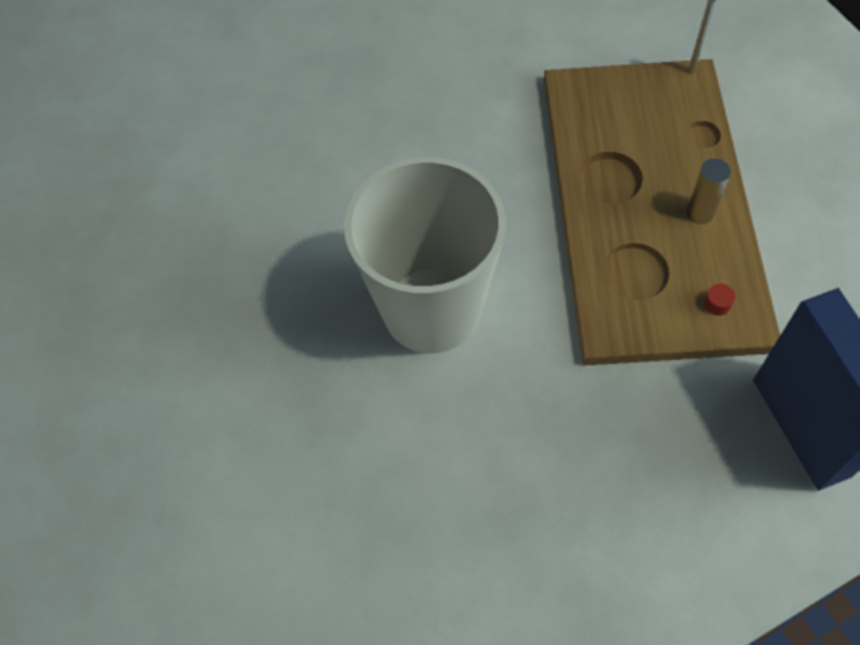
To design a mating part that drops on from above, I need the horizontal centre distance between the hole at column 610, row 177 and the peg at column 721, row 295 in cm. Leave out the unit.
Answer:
9
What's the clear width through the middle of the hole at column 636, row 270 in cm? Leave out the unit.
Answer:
3
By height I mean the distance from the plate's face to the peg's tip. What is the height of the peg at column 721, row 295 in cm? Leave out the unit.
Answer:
1
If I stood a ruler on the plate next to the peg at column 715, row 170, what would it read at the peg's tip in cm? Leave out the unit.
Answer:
4
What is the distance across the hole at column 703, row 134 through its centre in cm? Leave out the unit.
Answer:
2
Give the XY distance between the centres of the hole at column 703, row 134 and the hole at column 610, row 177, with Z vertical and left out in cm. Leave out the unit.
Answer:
6
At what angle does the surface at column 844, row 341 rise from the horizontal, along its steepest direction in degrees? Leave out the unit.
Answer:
0
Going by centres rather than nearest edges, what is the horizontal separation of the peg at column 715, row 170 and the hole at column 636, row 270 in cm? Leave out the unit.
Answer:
5
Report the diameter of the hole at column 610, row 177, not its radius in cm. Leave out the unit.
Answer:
3
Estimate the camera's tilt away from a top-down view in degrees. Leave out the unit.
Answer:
28
